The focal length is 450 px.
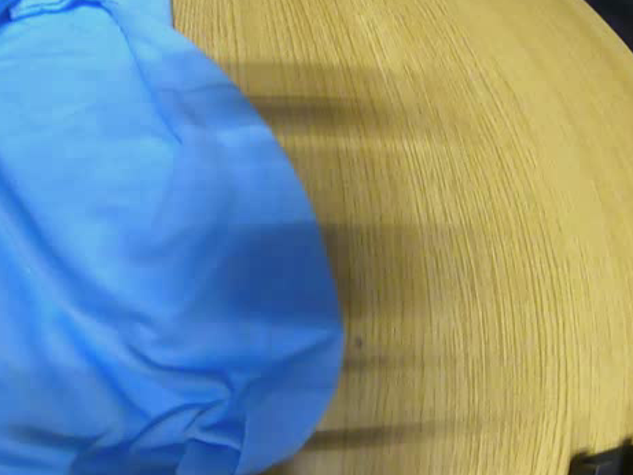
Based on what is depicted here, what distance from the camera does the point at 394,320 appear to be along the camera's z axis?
0.162 meters

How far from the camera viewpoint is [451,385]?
0.156 metres

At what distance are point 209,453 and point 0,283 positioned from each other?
0.349 feet

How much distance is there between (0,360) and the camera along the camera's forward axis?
12.3 centimetres

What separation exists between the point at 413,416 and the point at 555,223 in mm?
126

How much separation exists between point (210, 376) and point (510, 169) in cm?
17.5

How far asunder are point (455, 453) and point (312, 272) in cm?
9.7

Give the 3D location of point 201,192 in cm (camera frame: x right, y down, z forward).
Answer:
(-4.3, -2.0, 16.3)

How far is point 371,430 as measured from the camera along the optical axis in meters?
0.144

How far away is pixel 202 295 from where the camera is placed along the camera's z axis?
0.476 feet

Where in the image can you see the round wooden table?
(514, 249)

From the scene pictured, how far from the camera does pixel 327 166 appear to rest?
18.4 centimetres

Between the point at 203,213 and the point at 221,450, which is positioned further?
the point at 203,213

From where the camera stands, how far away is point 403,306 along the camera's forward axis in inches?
6.47

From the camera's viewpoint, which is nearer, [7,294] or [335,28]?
[7,294]

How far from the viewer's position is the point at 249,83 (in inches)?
7.80

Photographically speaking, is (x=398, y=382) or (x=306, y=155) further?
(x=306, y=155)

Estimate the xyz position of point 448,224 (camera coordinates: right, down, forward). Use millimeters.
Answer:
(57, -8, 183)
